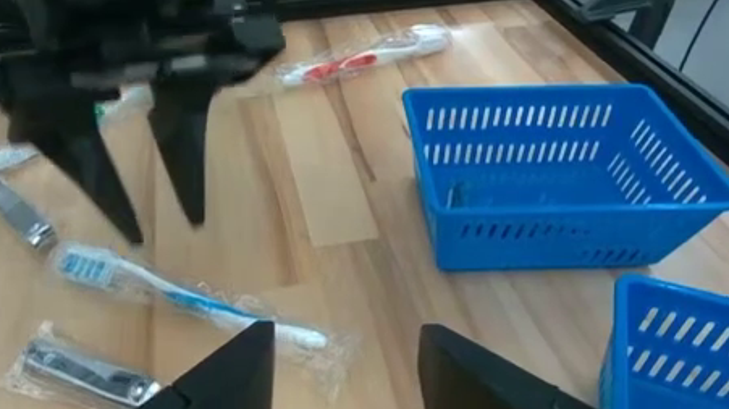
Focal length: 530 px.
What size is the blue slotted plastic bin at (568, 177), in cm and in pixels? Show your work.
Real size ≈ 15.5 cm
Opposite edges: (417, 179), (724, 174)
Size in pixels = √((724 − 417)² + (179 − 174)²) = 307 px
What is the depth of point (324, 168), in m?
0.361
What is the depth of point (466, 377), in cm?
8.0
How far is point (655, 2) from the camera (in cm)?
47.6
